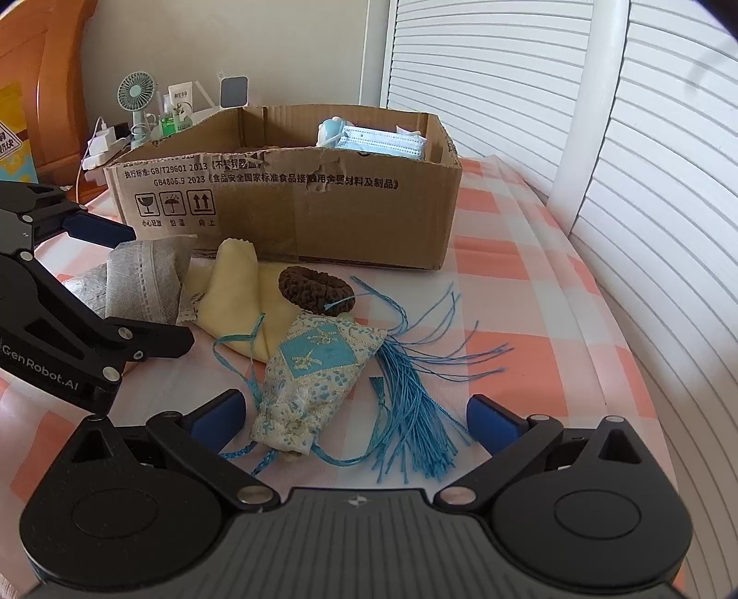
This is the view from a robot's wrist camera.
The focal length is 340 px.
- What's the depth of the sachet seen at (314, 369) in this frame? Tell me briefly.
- About 14.1 centimetres.
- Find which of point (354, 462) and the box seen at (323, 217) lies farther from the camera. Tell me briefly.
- That would be the box seen at (323, 217).
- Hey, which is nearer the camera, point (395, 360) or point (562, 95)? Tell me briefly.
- Point (395, 360) is in front.
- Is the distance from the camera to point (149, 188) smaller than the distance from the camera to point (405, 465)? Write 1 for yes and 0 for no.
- 0
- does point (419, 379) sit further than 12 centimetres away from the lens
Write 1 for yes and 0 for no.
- 1
